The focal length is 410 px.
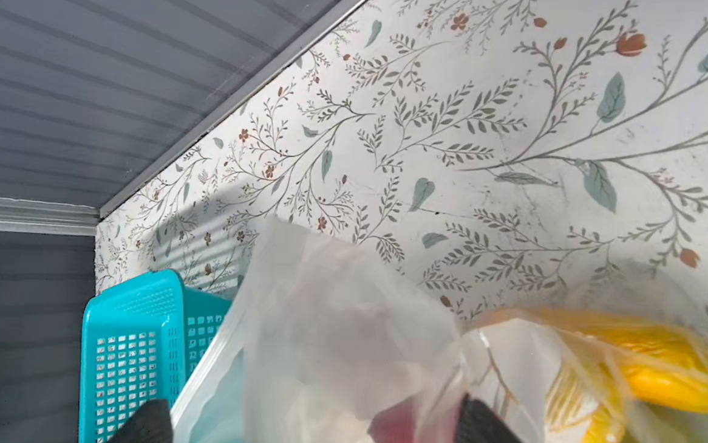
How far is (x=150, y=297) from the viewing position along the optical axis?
488mm

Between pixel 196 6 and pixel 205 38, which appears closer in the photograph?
pixel 196 6

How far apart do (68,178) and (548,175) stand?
0.780m

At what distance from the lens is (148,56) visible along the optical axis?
474 mm

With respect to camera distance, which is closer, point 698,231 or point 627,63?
point 698,231

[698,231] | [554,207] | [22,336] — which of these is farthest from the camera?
[22,336]

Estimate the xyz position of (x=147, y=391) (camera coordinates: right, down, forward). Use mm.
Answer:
(-297, 225, 575)

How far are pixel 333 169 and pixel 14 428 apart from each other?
715 mm

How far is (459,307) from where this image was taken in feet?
1.123

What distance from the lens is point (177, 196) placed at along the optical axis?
24.38 inches

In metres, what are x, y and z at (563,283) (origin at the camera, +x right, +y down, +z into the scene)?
(0.141, 0.038, 0.300)

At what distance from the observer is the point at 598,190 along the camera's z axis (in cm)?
29.1

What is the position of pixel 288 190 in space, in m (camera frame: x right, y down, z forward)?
(-0.080, -0.035, 0.471)

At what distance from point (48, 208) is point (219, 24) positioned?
589 mm

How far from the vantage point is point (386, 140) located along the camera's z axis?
393mm

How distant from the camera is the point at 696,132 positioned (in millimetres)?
263

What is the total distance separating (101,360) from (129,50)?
388 millimetres

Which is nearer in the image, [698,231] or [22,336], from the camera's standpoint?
[698,231]

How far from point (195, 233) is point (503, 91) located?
44.3 cm

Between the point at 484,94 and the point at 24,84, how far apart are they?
1.755 feet

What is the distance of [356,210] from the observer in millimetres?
409

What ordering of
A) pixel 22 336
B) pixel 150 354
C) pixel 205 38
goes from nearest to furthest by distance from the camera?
pixel 205 38 → pixel 150 354 → pixel 22 336

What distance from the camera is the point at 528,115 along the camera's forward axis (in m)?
0.319
